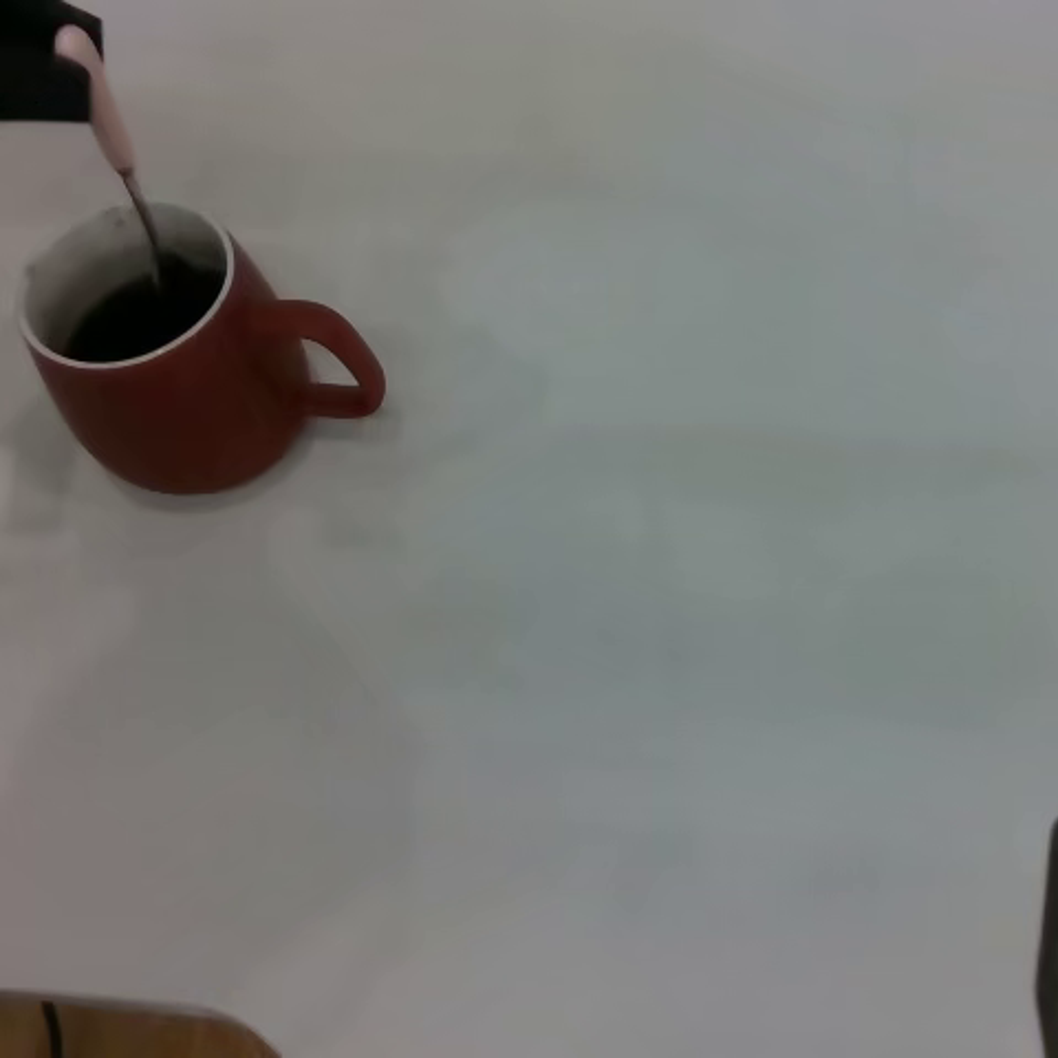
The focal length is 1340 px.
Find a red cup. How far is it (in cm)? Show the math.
Position in the image: (164, 408)
Opposite edges: (117, 207), (266, 470)
Size in pixels = √((266 − 117)² + (470 − 207)²) = 302 px
True size ≈ 11.8 cm
Distance = focal length × true size / size in pixels = 1340 × 11.8 / 302 = 52.4 cm
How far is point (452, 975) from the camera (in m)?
0.473
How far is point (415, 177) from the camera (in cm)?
66.2
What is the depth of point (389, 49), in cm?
70.8
